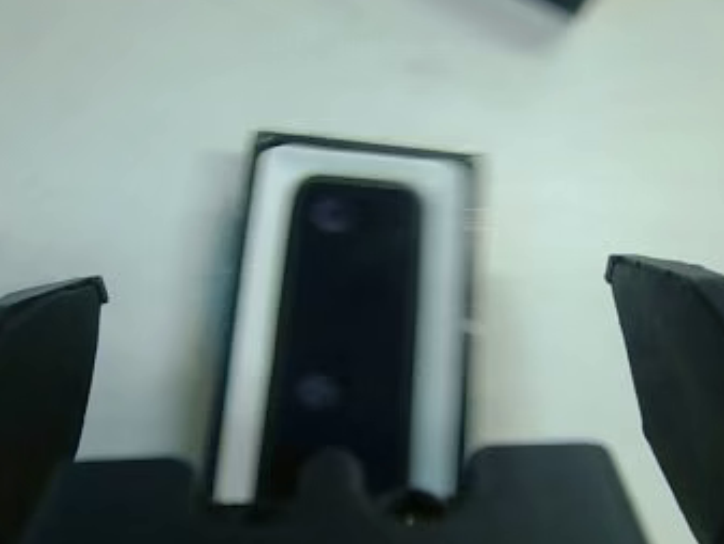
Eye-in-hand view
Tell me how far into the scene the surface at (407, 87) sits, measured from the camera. 15.5 centimetres
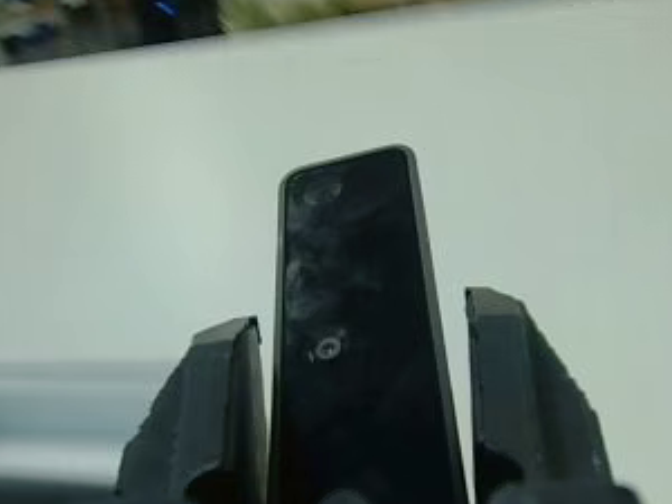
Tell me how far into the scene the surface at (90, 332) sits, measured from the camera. 26.6 centimetres
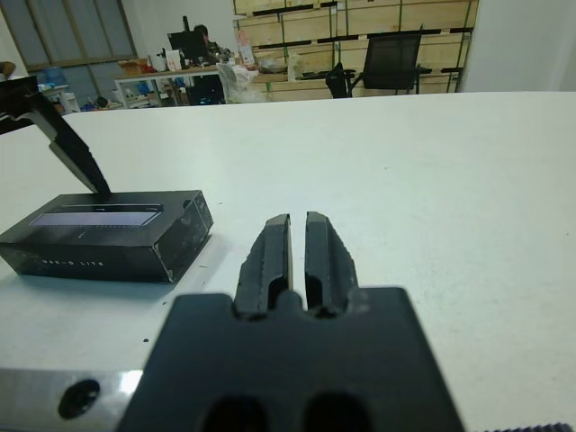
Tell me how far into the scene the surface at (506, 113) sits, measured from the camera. 36.7 centimetres
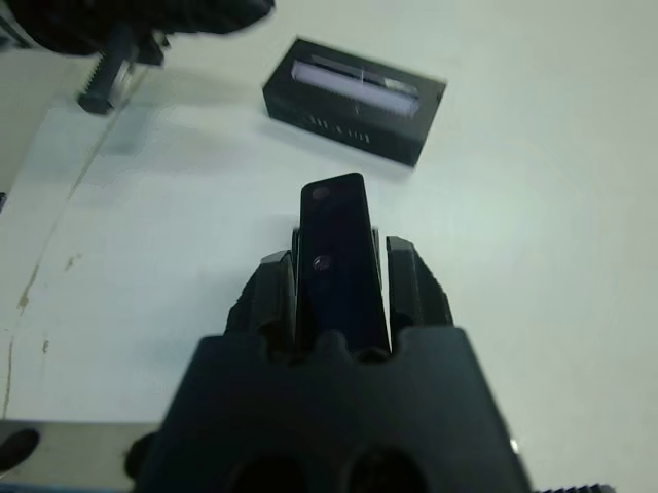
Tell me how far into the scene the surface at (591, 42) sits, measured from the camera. 23.8 centimetres
